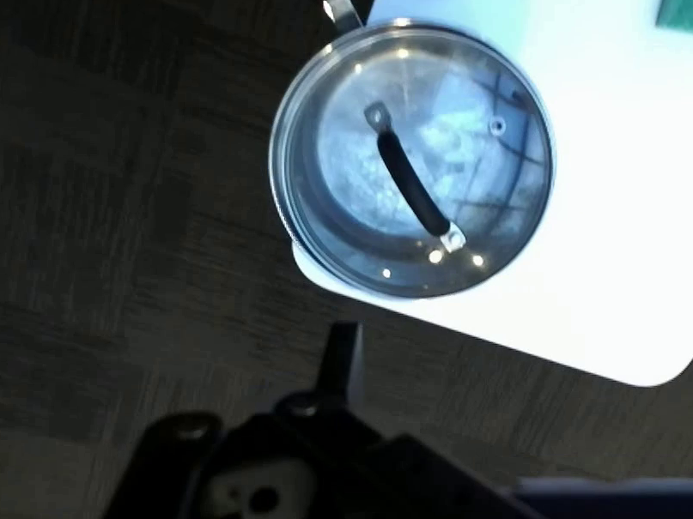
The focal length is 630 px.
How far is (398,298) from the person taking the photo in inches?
16.78

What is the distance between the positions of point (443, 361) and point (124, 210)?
0.660 m

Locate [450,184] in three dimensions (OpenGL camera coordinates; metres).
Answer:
(0.079, 0.057, -0.472)

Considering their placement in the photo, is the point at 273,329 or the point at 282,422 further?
the point at 273,329

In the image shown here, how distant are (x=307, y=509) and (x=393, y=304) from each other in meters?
0.397

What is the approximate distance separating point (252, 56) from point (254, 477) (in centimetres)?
100.4

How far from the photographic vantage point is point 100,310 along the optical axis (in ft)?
3.929

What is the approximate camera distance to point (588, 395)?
50.43 inches

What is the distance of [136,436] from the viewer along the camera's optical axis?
4.215 ft

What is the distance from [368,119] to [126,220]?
2.606 ft

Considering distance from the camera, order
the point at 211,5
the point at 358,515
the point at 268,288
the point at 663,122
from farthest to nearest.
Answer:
the point at 268,288 > the point at 211,5 > the point at 663,122 > the point at 358,515

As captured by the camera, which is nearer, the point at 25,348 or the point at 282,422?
the point at 282,422

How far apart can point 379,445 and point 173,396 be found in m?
1.227

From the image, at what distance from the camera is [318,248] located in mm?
423

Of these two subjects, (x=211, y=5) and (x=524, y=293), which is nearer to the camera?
(x=524, y=293)

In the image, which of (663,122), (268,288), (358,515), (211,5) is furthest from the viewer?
(268,288)

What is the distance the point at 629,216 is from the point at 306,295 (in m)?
0.753

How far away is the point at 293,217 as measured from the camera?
0.399 m

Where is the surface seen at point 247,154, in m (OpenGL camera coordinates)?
(-0.164, 0.176, -1.089)

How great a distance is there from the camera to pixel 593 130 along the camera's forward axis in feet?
1.527

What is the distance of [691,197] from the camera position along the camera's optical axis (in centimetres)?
47.7

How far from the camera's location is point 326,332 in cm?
119.4

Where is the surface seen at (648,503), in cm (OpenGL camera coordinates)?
(4.4, -3.6, -8.8)
